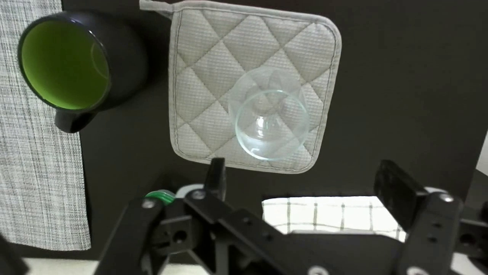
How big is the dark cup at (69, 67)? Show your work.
Real size: about 11.3 cm
Opposite edges: (33, 91), (130, 28)
Size in the image = sqrt((130 - 33)^2 + (91 - 28)^2) = 116 px
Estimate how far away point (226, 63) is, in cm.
35.3
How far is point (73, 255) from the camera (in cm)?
48.2
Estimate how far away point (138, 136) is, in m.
0.399
